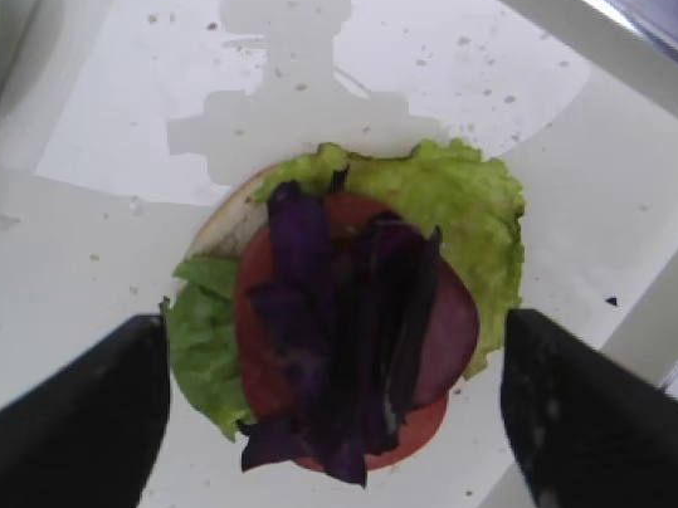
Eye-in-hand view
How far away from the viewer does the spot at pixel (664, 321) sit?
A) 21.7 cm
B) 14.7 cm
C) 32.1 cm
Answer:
A
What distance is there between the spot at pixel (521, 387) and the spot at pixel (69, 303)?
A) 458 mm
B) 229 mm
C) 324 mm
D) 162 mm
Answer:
D
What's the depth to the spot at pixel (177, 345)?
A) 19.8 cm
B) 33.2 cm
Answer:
A
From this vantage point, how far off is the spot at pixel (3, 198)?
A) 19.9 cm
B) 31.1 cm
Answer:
A
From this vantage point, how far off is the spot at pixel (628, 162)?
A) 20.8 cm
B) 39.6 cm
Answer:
A
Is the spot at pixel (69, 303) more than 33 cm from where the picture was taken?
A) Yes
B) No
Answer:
B
